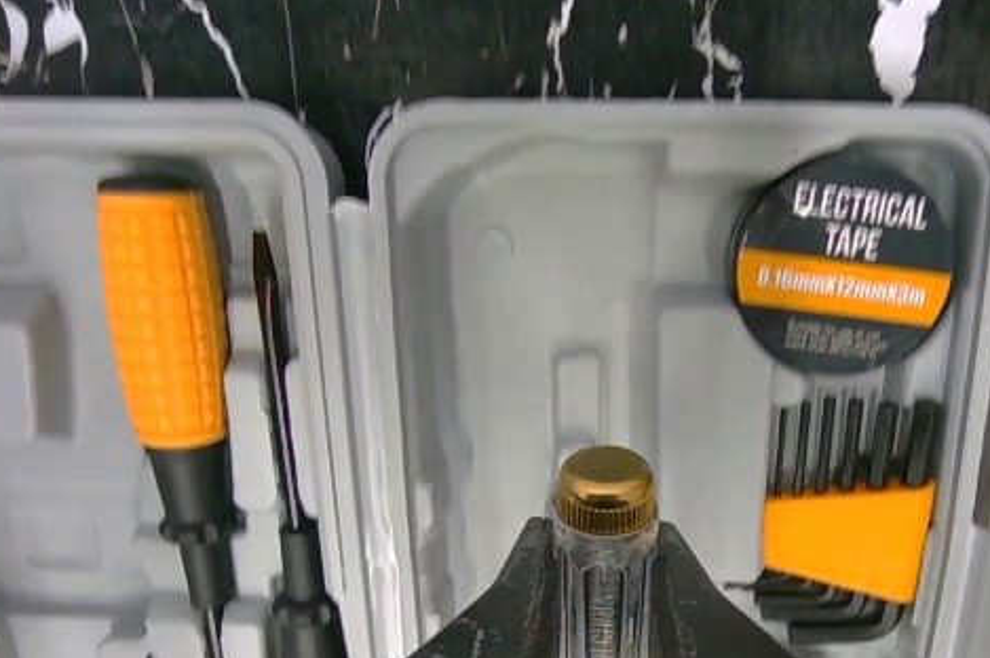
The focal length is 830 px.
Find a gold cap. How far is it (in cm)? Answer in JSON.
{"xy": [604, 484], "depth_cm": 11.0}
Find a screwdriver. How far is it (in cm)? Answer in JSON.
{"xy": [159, 254], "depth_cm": 16.3}
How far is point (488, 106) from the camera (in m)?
0.152
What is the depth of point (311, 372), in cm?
17.2
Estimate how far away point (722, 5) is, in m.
0.165
